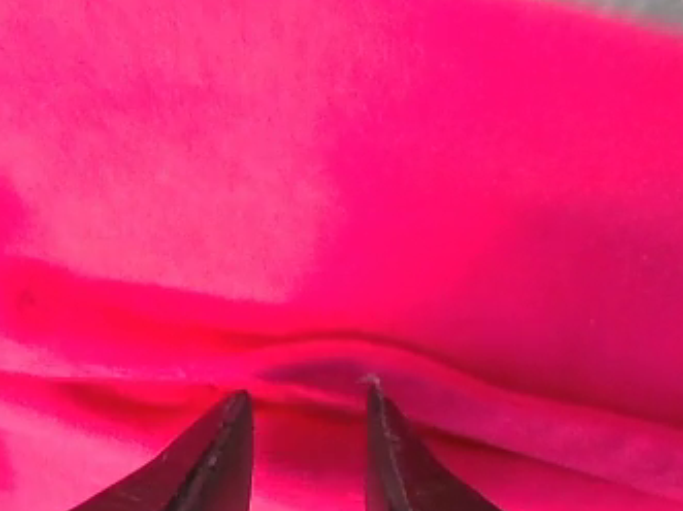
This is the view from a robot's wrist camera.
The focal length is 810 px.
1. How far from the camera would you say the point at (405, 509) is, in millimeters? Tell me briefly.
The point at (405, 509) is at a depth of 90 mm.
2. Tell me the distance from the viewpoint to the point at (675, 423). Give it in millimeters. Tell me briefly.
The point at (675, 423) lies at roughly 150 mm from the camera.
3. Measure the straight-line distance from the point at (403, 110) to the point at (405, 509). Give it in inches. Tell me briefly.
The point at (403, 110) and the point at (405, 509) are 2.7 in apart.
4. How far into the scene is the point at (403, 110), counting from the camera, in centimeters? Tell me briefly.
The point at (403, 110) lies at roughly 13.2 cm from the camera.
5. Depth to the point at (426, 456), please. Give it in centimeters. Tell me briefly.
Along the camera's viewing axis, the point at (426, 456) is 10.9 cm out.
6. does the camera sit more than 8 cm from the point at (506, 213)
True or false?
true
